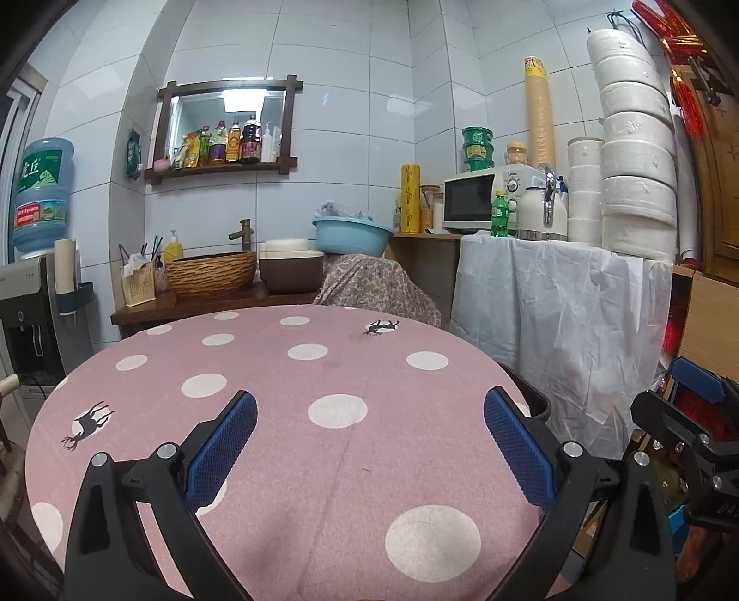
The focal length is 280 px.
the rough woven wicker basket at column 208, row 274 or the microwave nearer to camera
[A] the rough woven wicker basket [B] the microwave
A

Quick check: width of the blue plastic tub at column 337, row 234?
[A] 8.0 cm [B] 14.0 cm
B

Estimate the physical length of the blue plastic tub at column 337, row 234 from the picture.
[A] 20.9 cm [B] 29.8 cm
B

